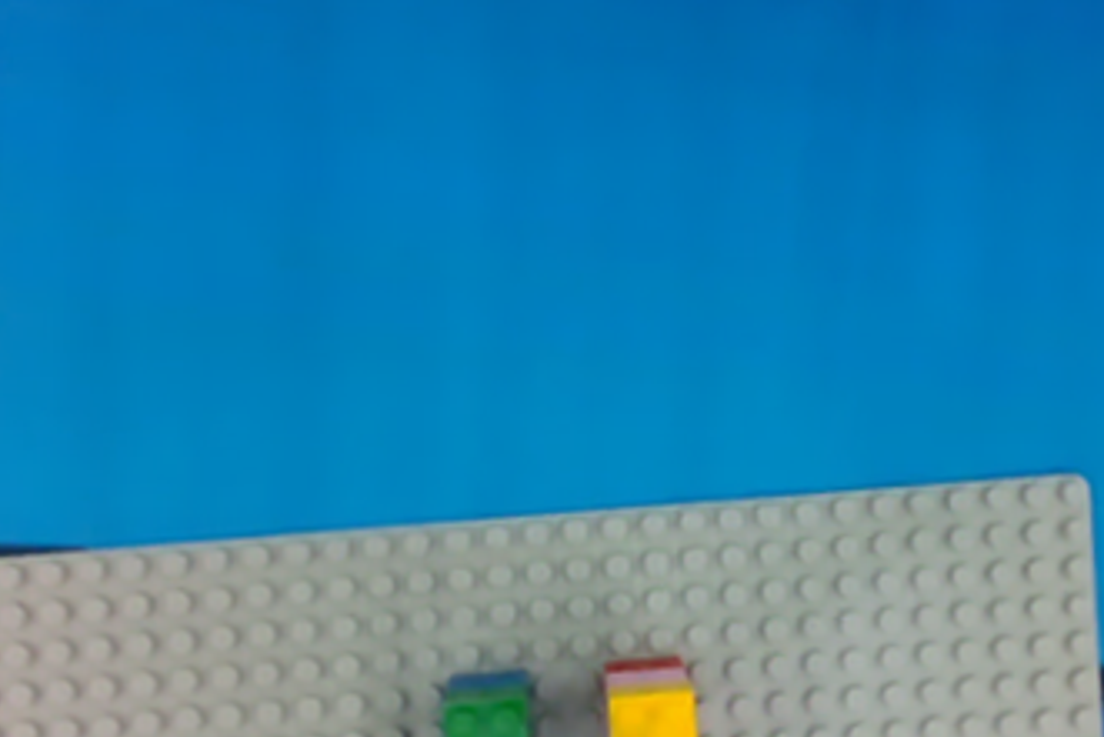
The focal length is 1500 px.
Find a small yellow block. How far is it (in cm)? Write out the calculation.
Pixel: (652, 711)
Edges: (612, 729), (695, 720)
Apparent size = sqrt((695 - 612)^2 + (729 - 720)^2) = 83 px
Actual size: about 1.6 cm
Distance = focal length * actual size / apparent size = 1500 * 1.6 / 83 = 28.9 cm
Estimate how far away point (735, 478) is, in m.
0.31
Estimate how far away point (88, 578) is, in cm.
30.0
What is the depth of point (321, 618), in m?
0.30
